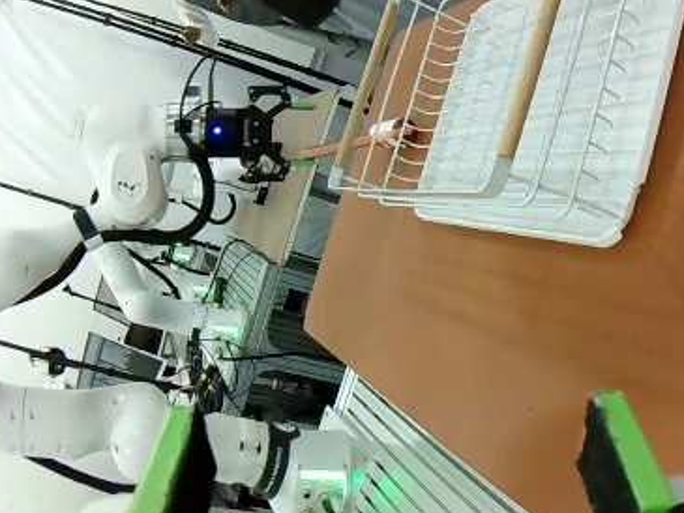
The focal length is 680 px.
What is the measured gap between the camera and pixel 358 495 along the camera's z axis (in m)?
1.02

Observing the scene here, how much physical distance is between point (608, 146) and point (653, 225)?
0.11m

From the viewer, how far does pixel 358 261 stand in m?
1.09

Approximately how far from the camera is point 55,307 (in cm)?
343.4

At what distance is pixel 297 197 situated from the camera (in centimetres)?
214.5

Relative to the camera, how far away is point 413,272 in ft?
2.94

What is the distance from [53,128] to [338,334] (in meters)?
2.82

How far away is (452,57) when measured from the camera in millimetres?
984

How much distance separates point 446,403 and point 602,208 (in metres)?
0.28

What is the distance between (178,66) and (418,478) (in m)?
3.04

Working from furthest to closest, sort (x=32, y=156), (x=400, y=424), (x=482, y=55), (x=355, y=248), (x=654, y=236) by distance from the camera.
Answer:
1. (x=32, y=156)
2. (x=355, y=248)
3. (x=400, y=424)
4. (x=482, y=55)
5. (x=654, y=236)

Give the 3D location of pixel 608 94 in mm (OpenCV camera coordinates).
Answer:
(252, -156, 600)

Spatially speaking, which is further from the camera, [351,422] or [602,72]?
[351,422]

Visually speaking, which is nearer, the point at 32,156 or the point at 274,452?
the point at 274,452

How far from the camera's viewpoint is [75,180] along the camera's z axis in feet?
11.20

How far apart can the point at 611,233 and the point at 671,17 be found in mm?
204

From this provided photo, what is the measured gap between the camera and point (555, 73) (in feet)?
2.31

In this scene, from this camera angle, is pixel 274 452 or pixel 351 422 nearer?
pixel 274 452

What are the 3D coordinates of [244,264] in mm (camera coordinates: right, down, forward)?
(-354, 31, 2443)

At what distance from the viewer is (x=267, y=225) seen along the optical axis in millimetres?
2358

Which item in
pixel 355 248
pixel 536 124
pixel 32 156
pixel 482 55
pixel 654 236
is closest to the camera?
pixel 654 236

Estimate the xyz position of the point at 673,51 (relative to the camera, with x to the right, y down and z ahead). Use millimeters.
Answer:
(286, -180, 523)

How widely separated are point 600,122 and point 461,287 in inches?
10.01
